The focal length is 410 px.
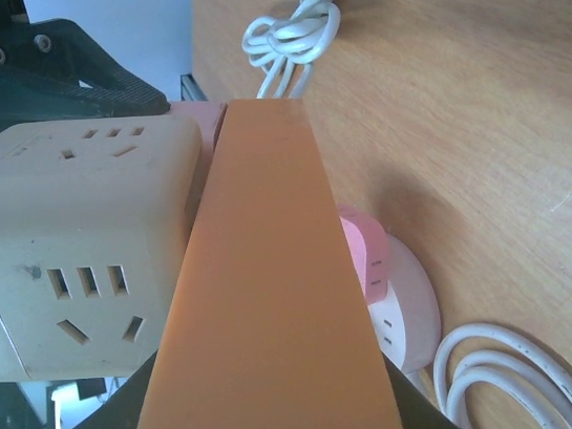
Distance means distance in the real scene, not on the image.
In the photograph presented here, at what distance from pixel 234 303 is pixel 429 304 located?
207 millimetres

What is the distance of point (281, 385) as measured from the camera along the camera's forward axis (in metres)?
0.065

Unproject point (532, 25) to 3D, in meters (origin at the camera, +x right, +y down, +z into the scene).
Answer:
(0.103, -0.079, 0.175)

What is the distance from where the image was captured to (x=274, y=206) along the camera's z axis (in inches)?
4.30

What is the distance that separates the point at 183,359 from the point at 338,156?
28.3 cm

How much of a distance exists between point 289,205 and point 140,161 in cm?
4.1

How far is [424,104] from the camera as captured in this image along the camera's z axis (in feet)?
0.785

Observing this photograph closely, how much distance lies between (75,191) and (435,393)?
10.28 inches

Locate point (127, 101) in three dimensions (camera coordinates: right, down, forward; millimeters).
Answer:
(-57, -41, 145)

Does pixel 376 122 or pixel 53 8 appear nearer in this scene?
pixel 376 122

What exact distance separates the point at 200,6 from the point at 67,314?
59.8 cm

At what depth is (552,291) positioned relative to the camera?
19.2cm

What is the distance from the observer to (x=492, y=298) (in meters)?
0.223

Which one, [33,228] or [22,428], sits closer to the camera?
[33,228]

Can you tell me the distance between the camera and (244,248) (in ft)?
0.308

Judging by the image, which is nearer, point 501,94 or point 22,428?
point 501,94

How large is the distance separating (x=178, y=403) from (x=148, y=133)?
8.3 cm

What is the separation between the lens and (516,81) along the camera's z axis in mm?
187

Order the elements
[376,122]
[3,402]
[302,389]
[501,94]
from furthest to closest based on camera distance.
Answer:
1. [3,402]
2. [376,122]
3. [501,94]
4. [302,389]

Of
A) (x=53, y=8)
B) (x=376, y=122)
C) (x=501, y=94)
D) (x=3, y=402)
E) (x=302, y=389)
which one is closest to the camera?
(x=302, y=389)

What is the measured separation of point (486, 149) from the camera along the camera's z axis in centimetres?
20.8

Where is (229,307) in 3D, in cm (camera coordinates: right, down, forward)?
(-1.1, 1.8, 7.8)

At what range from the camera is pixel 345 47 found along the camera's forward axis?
11.68 inches
